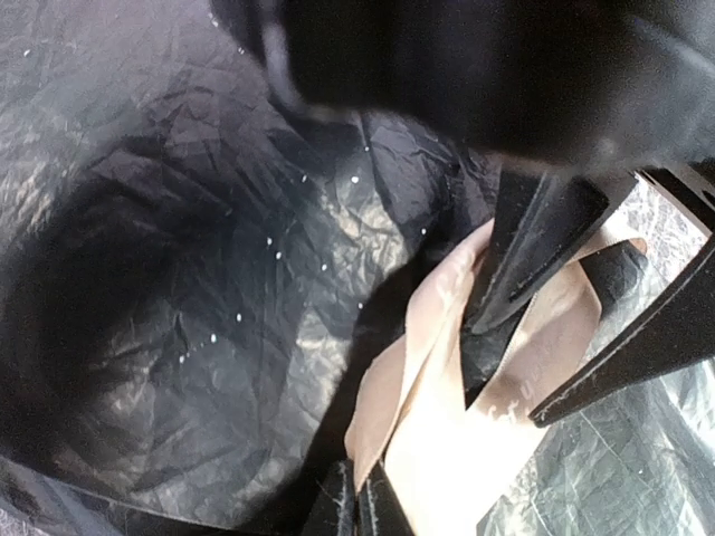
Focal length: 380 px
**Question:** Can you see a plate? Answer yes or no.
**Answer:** No

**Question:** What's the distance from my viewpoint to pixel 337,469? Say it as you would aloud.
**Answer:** Eight centimetres

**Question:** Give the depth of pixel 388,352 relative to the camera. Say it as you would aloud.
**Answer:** Ten centimetres

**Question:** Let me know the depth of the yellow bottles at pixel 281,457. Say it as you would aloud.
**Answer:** Can't see any yellow bottles

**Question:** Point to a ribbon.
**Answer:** 458,447

